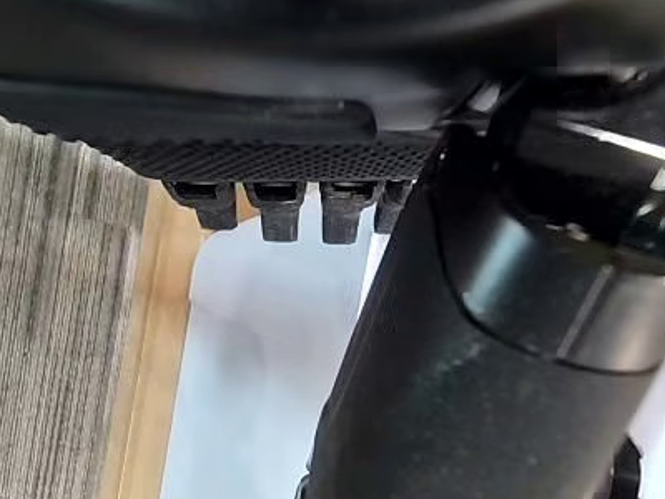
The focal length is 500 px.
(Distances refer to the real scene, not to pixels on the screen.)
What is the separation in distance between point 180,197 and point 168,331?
0.465m

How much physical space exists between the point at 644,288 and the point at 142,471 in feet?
2.062

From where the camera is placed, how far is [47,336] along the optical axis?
53.5cm

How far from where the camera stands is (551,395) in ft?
0.227

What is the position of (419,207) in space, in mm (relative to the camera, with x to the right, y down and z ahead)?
(13, -6, 76)

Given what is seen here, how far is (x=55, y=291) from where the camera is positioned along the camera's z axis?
53.7cm

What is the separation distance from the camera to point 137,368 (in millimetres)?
589

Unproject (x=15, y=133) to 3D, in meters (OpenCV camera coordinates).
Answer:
(-0.323, -0.117, 0.509)

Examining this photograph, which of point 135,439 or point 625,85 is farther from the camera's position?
point 135,439

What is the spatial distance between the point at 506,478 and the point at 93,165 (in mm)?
569

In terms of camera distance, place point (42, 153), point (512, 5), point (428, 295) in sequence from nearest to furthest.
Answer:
point (512, 5) < point (428, 295) < point (42, 153)

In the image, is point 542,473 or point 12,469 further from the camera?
point 12,469

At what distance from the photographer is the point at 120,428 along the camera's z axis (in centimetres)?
58.2

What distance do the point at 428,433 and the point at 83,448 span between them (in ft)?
1.983

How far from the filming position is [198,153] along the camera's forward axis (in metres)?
0.093

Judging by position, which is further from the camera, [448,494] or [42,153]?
[42,153]

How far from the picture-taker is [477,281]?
68 mm

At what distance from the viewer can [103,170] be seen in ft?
1.823

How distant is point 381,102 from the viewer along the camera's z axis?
62 millimetres

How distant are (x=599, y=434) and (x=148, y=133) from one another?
7.7cm

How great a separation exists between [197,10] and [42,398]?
23.76 inches

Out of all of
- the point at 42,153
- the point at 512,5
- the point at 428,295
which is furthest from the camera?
the point at 42,153

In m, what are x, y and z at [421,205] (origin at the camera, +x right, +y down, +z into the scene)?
(0.013, -0.006, 0.075)
